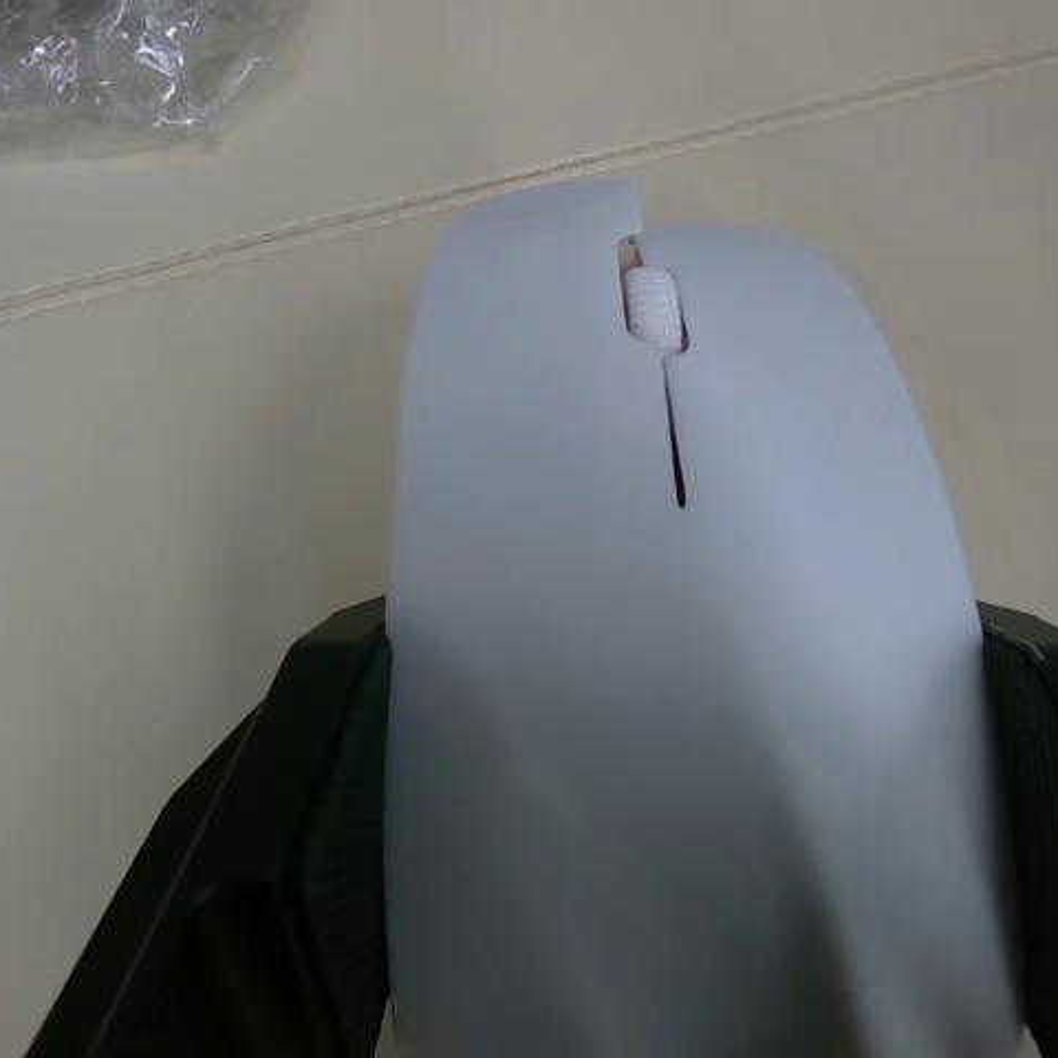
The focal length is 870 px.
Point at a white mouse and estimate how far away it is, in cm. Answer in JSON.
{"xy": [693, 794], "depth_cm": 7.1}
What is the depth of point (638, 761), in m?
0.072
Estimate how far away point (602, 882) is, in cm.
7.0
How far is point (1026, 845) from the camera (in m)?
0.074
